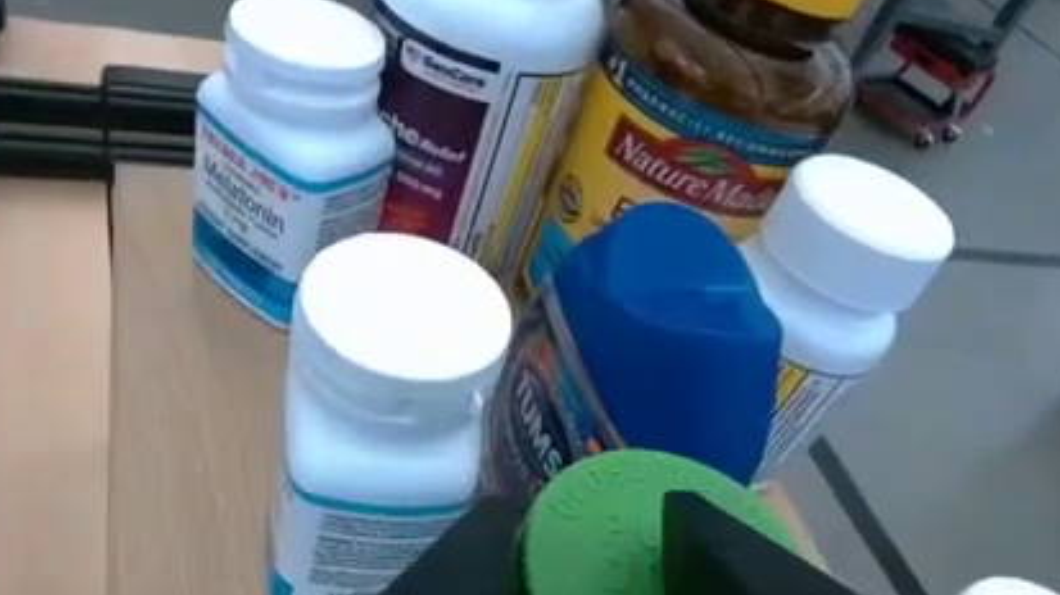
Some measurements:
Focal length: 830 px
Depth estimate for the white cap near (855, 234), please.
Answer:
7.6 in
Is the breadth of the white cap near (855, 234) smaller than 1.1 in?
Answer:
no
